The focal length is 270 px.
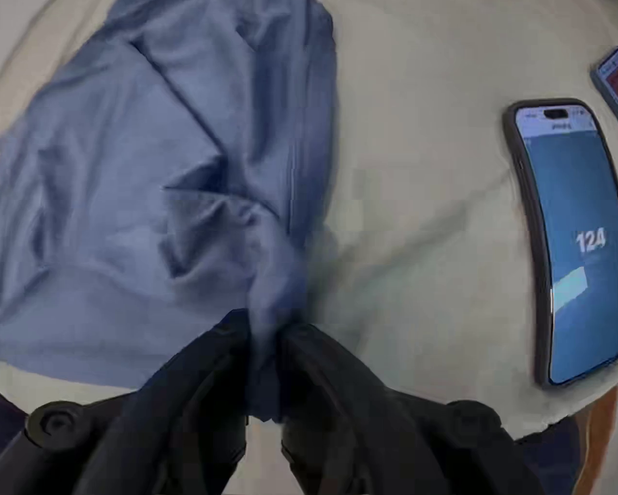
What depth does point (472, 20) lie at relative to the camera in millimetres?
120

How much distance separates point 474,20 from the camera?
0.393 feet

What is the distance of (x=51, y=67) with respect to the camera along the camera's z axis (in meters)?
0.275

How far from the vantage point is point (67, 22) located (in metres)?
0.304

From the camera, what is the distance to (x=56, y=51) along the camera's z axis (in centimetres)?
28.4

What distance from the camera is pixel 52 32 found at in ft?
1.098
